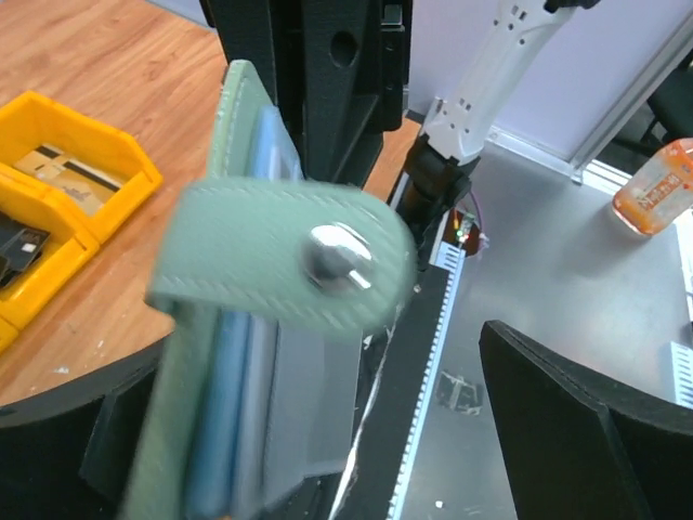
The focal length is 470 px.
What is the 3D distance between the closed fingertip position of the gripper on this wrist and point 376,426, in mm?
399

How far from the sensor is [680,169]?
0.707 meters

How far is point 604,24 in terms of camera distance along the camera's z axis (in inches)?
27.55

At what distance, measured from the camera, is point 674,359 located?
66.8 cm

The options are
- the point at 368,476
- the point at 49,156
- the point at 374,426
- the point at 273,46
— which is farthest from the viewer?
the point at 49,156

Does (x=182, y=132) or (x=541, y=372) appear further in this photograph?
(x=182, y=132)

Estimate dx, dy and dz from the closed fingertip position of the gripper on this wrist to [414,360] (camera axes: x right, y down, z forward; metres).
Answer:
(0.081, 0.102, 0.419)

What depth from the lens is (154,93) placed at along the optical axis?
72.5 centimetres

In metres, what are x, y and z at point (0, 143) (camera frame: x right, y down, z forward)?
(-0.407, -0.137, 0.551)

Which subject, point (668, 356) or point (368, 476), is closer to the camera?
point (368, 476)

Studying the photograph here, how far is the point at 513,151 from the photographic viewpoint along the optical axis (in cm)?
86.6

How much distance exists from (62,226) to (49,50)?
1.285 ft

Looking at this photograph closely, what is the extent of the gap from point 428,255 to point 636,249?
0.399m

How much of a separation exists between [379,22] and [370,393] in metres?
0.443

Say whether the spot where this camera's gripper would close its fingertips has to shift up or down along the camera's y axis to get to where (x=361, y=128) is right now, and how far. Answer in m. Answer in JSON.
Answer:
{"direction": "up", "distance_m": 0.068}

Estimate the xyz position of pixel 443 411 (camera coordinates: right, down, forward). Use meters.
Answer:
(0.113, 0.177, 0.542)

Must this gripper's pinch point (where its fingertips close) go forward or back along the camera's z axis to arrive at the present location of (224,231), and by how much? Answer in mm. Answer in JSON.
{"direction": "back", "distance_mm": 73}

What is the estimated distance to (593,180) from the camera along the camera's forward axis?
2.850ft

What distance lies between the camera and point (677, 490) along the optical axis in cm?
5.7

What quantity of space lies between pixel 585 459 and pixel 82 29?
93.2 centimetres

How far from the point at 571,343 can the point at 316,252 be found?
26.12 inches

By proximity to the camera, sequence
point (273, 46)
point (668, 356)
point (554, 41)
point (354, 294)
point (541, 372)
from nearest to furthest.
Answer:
point (354, 294), point (541, 372), point (273, 46), point (668, 356), point (554, 41)

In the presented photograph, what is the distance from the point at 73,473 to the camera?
71 millimetres

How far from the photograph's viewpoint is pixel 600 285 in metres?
0.720

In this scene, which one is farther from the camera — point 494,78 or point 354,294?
point 494,78

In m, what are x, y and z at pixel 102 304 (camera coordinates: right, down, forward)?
(-0.270, 0.050, 0.518)

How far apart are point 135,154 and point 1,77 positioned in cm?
29.2
